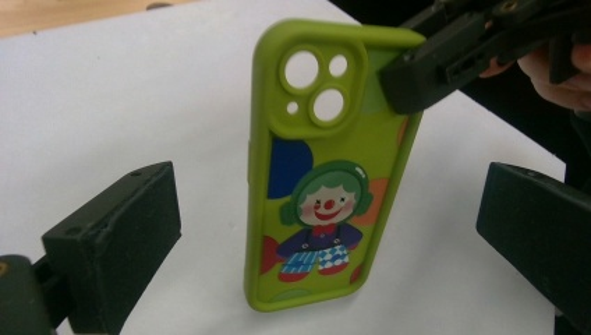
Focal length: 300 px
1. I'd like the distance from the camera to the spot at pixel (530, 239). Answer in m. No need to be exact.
0.08 m
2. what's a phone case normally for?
Protecting a phone from damage
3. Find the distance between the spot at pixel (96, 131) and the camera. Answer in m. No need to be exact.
0.23 m
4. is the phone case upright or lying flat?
The phone case is upright.
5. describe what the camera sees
A green phone case with a cartoon clown on it is standing over a white surface. A black gripper at the upper right is touching its top corner, and part of a hand is visible behind that gripper. Dark gripper jaws also show at the left and right edges of the view.
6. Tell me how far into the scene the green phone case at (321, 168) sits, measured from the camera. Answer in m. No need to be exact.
0.14 m
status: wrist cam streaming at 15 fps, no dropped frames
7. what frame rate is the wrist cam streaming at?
The wrist cam is streaming at 15 fps.
